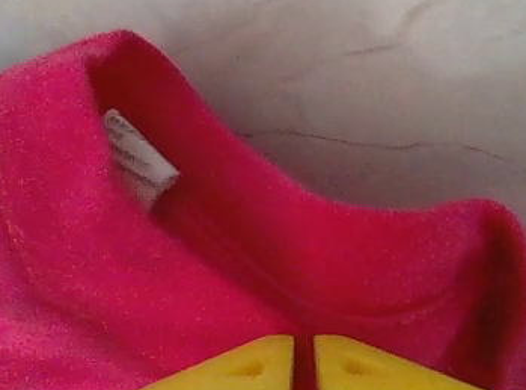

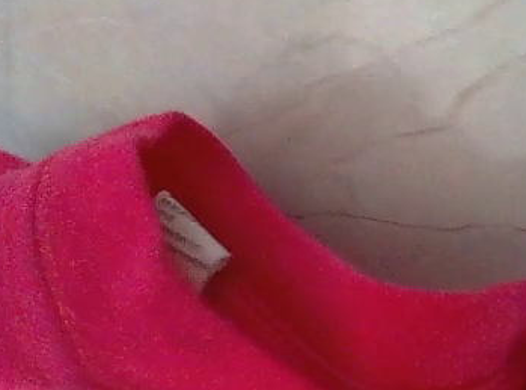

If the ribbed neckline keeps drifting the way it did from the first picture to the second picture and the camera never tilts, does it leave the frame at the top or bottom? Bottom.
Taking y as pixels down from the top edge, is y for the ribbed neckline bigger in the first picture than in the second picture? No.
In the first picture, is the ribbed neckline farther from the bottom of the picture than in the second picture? Yes.
